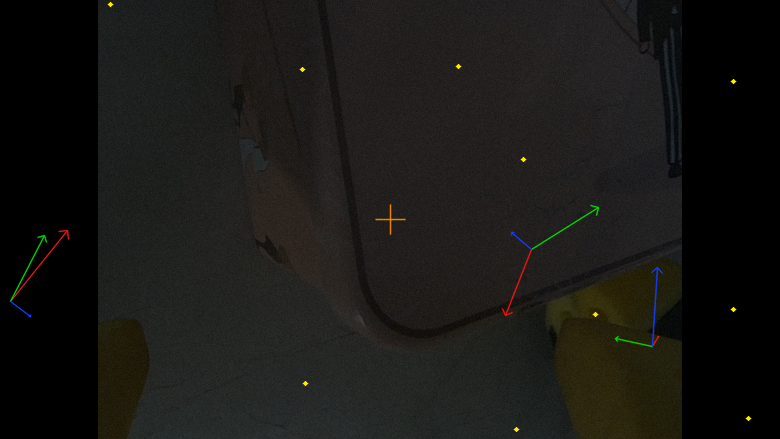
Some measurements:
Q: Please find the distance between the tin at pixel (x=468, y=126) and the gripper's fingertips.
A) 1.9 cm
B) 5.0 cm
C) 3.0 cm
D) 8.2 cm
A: B) 5.0 cm
